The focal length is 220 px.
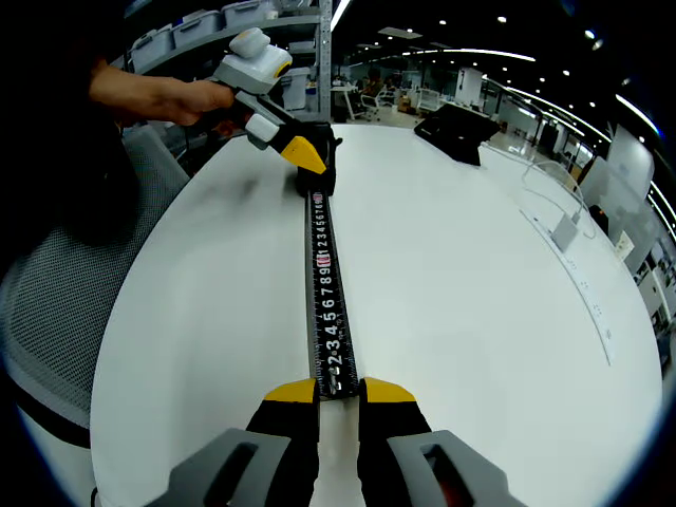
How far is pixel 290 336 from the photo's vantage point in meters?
0.147

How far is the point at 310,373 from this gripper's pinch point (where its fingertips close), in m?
0.024

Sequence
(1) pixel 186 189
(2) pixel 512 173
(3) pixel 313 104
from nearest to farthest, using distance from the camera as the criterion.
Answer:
(1) pixel 186 189
(2) pixel 512 173
(3) pixel 313 104

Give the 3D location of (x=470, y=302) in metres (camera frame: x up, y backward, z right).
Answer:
(-0.030, -0.168, 0.111)

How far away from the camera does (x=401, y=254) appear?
20.2 cm

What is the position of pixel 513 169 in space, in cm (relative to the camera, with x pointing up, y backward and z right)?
(28.5, -45.5, 50.0)

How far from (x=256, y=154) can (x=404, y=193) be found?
0.301 metres

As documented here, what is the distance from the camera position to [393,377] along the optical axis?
129mm

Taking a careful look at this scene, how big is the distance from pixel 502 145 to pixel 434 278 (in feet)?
16.221

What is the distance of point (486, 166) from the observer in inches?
16.36

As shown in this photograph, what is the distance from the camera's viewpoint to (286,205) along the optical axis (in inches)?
9.91

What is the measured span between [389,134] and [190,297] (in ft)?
1.808

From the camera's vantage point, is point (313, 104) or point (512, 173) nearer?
point (512, 173)

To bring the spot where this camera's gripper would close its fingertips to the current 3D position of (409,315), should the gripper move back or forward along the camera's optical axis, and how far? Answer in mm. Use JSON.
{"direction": "forward", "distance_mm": 35}

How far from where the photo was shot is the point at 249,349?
138mm

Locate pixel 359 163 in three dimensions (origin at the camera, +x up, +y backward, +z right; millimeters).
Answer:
(173, -340, 31)

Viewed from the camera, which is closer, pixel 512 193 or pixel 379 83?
pixel 512 193

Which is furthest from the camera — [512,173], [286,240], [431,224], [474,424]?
[512,173]

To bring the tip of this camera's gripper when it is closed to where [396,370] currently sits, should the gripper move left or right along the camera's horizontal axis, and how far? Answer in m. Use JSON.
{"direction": "right", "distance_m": 0.033}

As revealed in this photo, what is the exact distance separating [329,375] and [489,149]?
2.693 feet

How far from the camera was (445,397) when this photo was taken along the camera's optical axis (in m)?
0.118

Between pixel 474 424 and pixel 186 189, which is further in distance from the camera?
pixel 186 189

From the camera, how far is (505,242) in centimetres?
22.5

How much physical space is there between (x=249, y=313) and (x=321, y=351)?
6.8cm

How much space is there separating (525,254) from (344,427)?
28.0 cm

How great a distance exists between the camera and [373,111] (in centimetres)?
343.1

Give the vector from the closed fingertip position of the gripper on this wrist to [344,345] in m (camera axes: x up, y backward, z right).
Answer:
(0.016, 0.000, -0.002)
